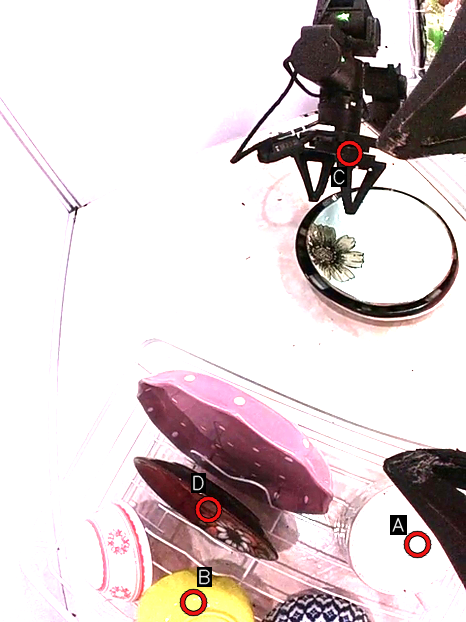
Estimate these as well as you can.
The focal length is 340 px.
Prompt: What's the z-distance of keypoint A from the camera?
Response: roughly 15.1 centimetres

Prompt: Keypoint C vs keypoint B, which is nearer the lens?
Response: keypoint B

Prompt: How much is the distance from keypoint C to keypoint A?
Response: roughly 39.2 centimetres

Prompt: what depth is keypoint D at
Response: roughly 21.7 centimetres

